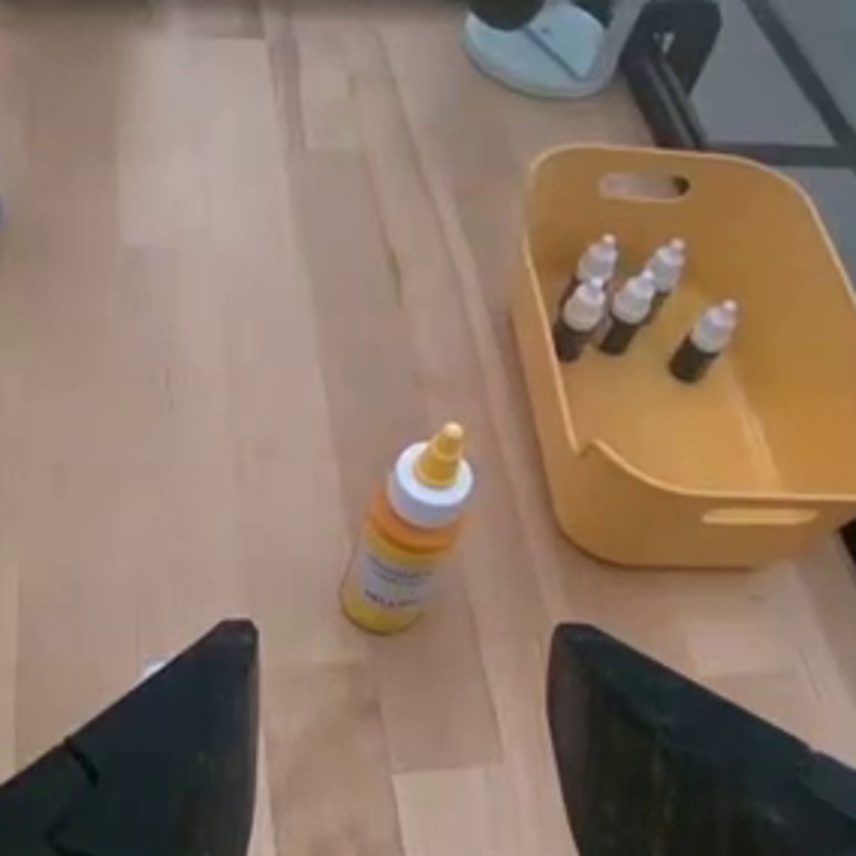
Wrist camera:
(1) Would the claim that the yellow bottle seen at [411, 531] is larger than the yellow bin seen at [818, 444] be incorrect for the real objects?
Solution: Yes
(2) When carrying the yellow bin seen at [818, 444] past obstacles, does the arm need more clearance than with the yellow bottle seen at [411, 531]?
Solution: Yes
